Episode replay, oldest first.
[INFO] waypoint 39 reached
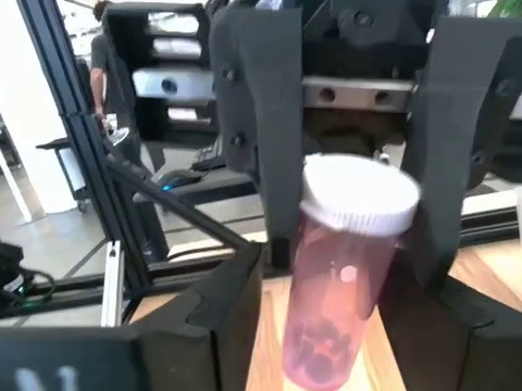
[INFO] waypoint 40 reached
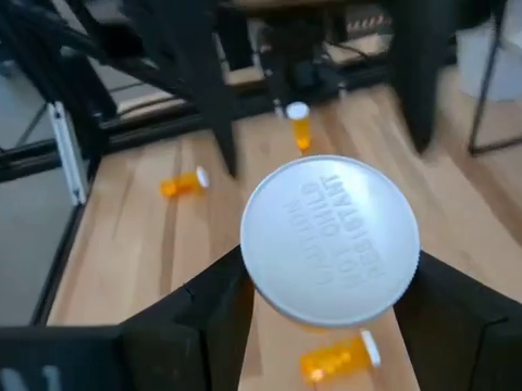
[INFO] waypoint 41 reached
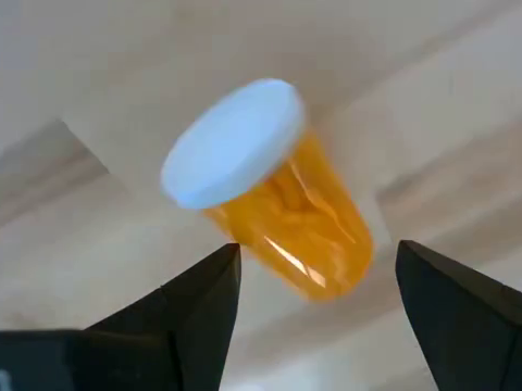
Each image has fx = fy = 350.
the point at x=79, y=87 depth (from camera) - 109 millimetres
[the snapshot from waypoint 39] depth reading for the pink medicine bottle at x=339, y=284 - 82 millimetres
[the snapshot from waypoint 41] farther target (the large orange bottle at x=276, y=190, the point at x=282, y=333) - The point at x=282, y=333
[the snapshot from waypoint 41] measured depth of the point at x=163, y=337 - 56 millimetres
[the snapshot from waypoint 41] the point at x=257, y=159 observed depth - 104 millimetres
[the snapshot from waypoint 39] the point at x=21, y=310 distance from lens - 617 millimetres
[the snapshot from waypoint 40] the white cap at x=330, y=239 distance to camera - 88 millimetres
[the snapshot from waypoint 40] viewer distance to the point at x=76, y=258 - 463 millimetres
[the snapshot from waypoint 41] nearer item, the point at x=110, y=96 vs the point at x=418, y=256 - The point at x=418, y=256
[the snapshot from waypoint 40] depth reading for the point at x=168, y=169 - 549 millimetres
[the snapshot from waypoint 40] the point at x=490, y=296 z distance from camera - 66 millimetres
